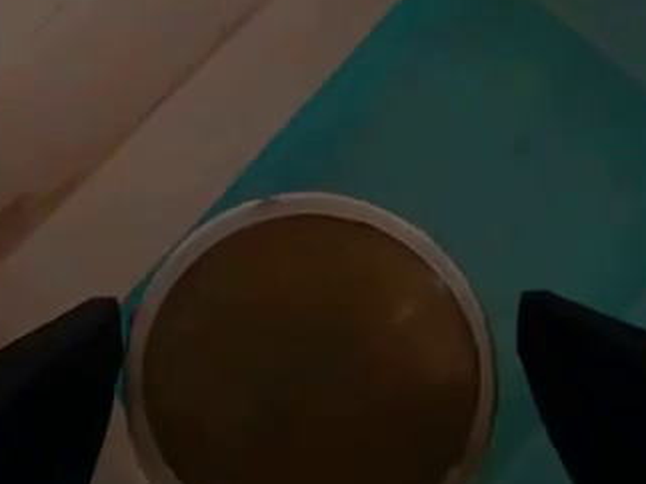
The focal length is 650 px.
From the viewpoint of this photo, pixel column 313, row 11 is 22.5 cm away.
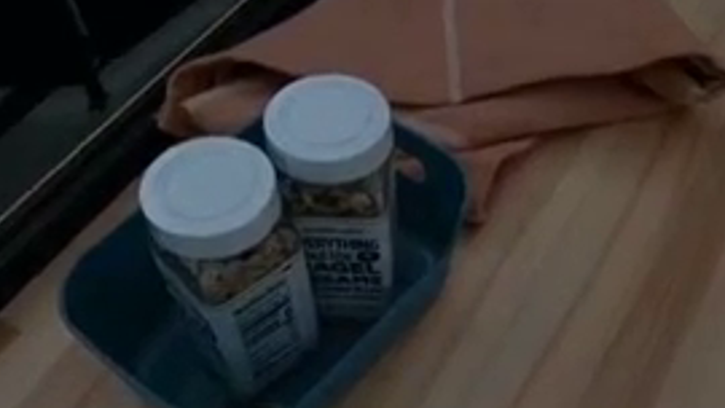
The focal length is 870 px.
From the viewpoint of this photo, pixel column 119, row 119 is 46.5 cm away.
